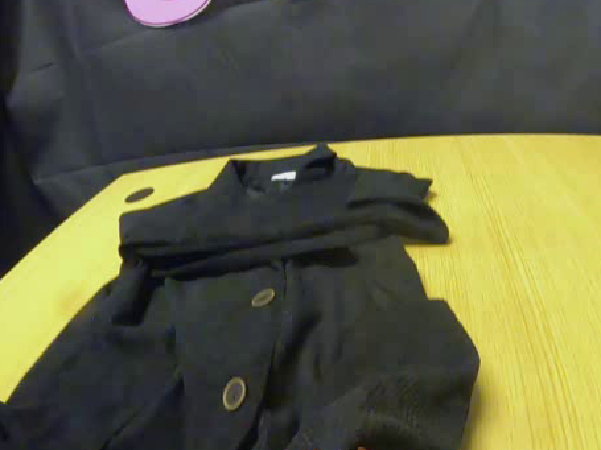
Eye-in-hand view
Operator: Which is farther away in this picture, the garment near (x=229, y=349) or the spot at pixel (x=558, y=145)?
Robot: The spot at pixel (x=558, y=145) lies farther out.
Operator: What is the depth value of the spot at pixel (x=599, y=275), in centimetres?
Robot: It's about 31.3 centimetres away.
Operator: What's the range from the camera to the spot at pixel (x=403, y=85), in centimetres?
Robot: Looks like 77.5 centimetres.
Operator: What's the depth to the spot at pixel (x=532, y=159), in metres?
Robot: Around 0.567 metres.
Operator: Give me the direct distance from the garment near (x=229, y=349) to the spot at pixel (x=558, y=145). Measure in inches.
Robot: That's roughly 24.2 inches.
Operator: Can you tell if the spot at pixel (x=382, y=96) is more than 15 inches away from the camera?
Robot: yes
